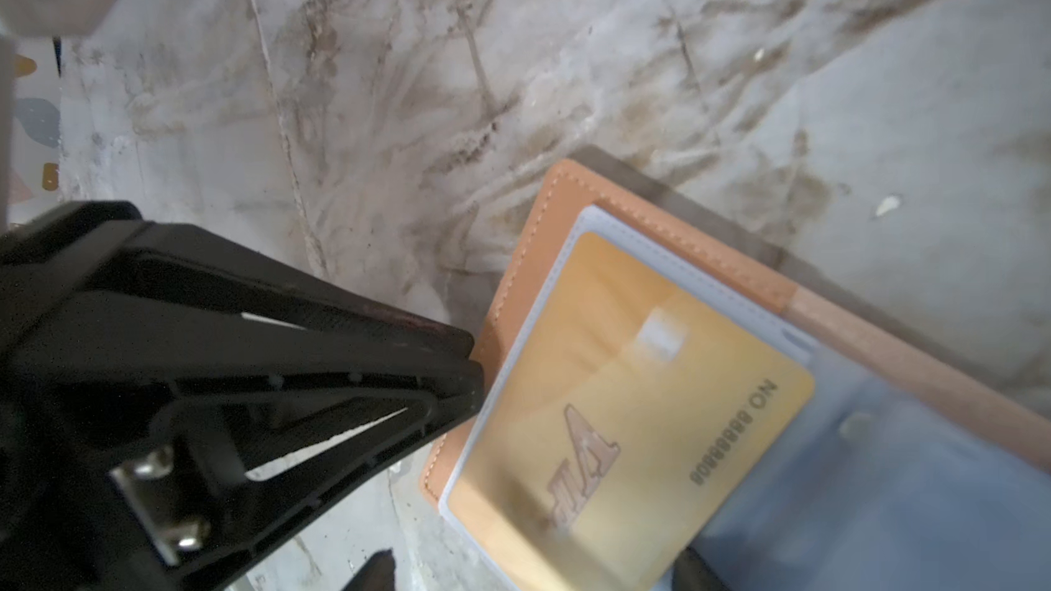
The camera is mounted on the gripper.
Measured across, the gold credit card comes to 54 mm.
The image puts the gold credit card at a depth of 90 mm.
